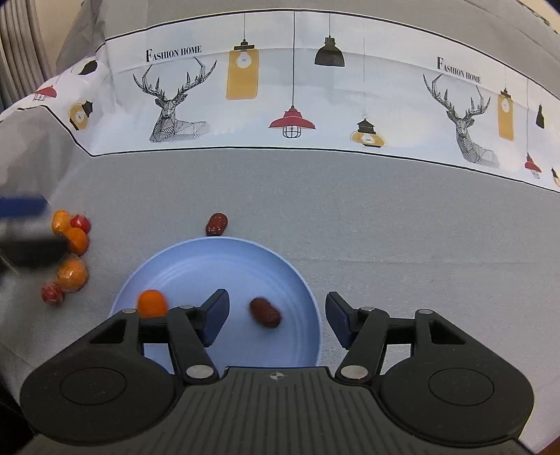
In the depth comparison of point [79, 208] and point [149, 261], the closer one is point [149, 261].
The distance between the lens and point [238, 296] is 24.7cm.
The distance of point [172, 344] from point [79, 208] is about 39.8cm.
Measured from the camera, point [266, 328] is 22.7cm away.
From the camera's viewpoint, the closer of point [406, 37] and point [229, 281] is point [229, 281].
